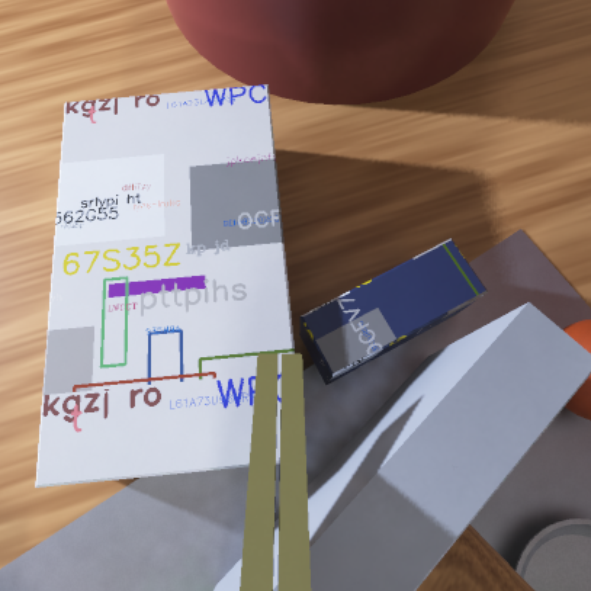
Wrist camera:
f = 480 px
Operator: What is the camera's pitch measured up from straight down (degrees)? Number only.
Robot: 15
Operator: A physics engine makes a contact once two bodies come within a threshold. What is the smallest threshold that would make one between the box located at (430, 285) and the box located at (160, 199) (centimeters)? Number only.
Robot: 0.3
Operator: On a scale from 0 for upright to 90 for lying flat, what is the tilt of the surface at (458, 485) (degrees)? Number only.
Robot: 90
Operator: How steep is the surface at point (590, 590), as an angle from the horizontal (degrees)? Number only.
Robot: 0
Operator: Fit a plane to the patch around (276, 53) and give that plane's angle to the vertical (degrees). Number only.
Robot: 1
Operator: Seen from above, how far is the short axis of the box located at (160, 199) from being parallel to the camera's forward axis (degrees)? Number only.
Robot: 84
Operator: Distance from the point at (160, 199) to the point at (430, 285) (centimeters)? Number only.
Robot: 10.8
